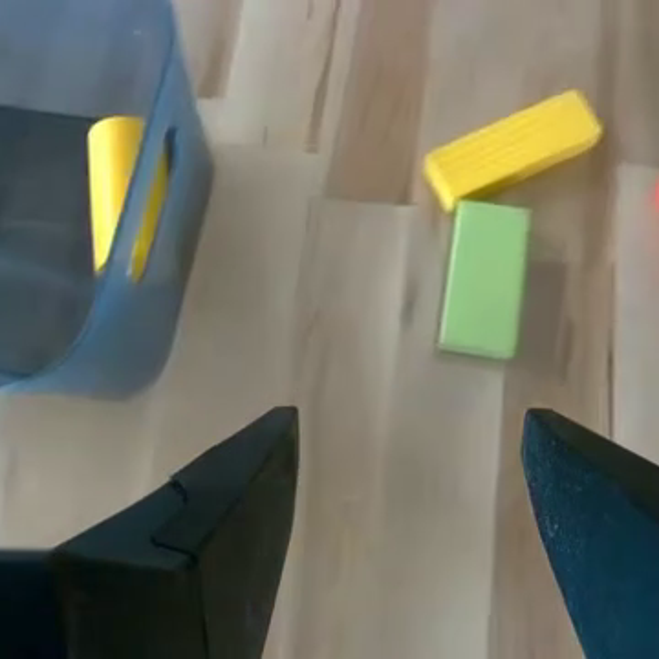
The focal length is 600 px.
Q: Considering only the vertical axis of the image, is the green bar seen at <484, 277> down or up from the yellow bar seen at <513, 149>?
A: down
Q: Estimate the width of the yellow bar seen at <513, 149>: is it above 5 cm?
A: no
